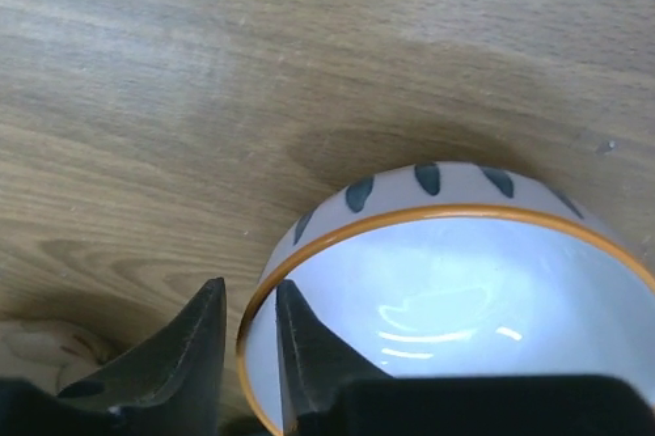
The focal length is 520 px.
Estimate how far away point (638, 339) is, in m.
0.14
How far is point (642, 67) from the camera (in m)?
0.14
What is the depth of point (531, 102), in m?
0.14
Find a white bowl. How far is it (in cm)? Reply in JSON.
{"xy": [446, 267], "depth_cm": 17.1}
